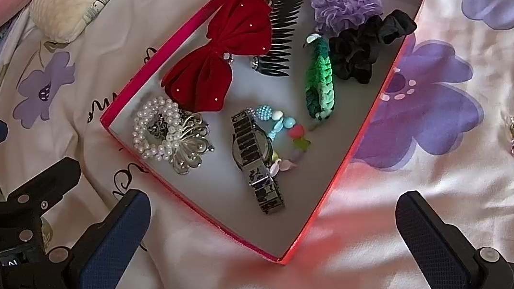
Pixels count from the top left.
[request] Suppose the shallow red box at pixel (149, 84) gets bumped leftward in the photo. Does that move it toward the centre?
A: yes B: no
[reply] B: no
[request] After a horizontal flip of this frame, like a selfie preview, where would the shallow red box at pixel (149, 84) appear: left or right?
A: right B: left
[reply] A: right
[request] Measuring in pixels up from the bottom edge of the photo, is the watch at pixel (255, 157) at a greater height than the red velvet bow at pixel (239, 26)?
A: no B: yes
[reply] A: no
